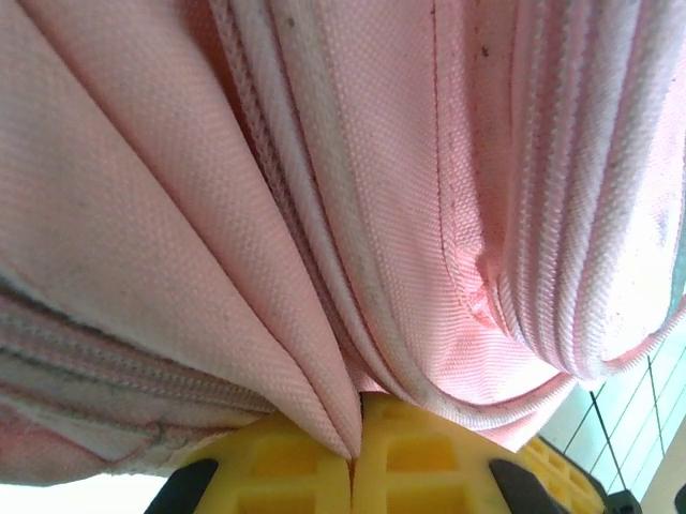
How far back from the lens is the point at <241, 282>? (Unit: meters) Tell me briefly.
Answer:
From the lens, the point at <241, 282> is about 0.063m away.
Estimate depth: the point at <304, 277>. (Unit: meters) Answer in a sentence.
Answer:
From the viewpoint of this photo, the point at <304, 277> is 0.069m away.
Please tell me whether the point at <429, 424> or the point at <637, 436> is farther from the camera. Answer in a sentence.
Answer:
In this photo, of the point at <429, 424> and the point at <637, 436>, the more distant one is the point at <637, 436>.
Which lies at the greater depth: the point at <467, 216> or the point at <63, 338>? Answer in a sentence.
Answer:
Depth comparison of the point at <467, 216> and the point at <63, 338>: the farther is the point at <467, 216>.
